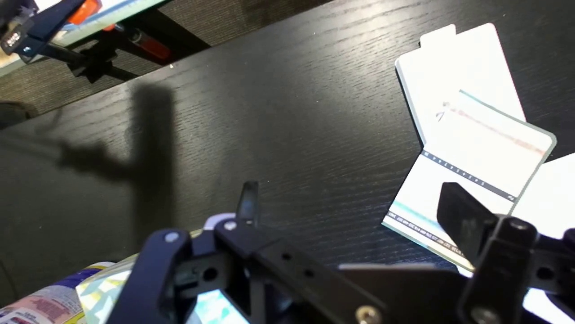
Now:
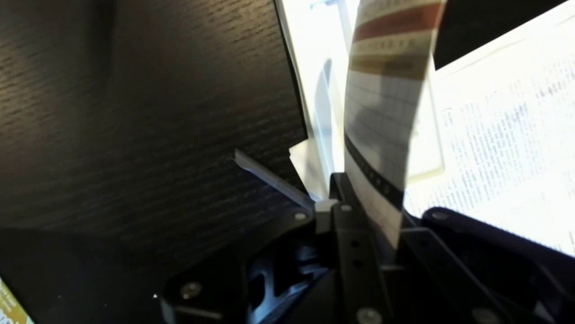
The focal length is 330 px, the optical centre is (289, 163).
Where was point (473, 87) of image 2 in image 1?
out of view
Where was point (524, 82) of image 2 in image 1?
out of view
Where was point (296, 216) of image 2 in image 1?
on the gripper
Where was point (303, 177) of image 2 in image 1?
hidden
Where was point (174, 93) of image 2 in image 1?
[368, 158]
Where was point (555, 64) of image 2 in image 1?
out of view
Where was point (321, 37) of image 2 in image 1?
[471, 130]
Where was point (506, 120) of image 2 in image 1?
out of view
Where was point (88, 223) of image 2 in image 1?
[305, 228]
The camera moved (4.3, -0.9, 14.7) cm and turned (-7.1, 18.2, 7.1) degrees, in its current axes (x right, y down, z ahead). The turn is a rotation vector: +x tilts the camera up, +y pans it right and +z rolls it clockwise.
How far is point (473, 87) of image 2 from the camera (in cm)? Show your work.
Same point in image 1: out of view, so can't triangulate
Depth by eye ≈ 25.1 cm
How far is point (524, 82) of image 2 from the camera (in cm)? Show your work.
Same point in image 1: out of view, so can't triangulate
Depth by eye ≈ 25.7 cm
